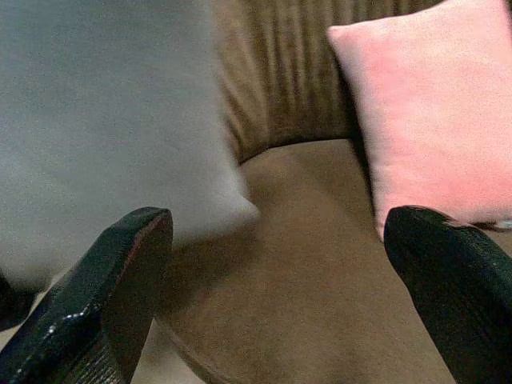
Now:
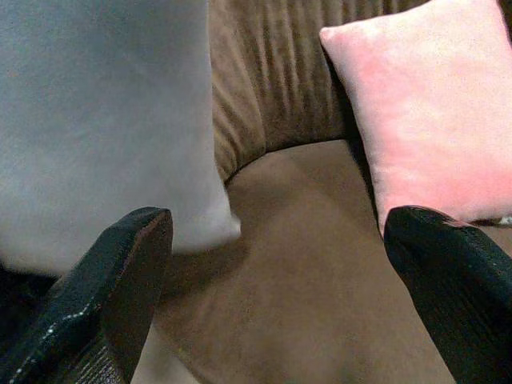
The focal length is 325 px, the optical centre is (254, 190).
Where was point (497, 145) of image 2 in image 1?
[497, 148]
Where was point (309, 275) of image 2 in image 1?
[306, 268]
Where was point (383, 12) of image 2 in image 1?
[392, 13]
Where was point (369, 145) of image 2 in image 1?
[370, 143]
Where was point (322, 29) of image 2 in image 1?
[331, 27]
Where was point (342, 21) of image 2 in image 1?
[351, 20]
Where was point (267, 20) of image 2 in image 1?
[277, 16]
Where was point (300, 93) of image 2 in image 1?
[306, 90]
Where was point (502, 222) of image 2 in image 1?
[499, 225]
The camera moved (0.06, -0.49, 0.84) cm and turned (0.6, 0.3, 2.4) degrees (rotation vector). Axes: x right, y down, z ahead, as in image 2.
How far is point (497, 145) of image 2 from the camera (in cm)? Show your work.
Same point in image 1: (497, 148)
Lens distortion: small
With the camera's turn undone = (497, 148) rotated by (-0.6, -0.3, -2.4) degrees = (492, 142)
Disparity in x = 492 - 497 = -5 px, too small to triangulate
Estimated depth: about 41.8 cm
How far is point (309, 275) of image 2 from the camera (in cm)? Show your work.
Same point in image 1: (306, 268)
Lens distortion: small
With the camera's turn undone = (306, 268) rotated by (-0.6, -0.3, -2.4) degrees = (308, 269)
Disparity in y = 269 - 275 = -6 px, too small to triangulate
Estimated depth: about 42.3 cm
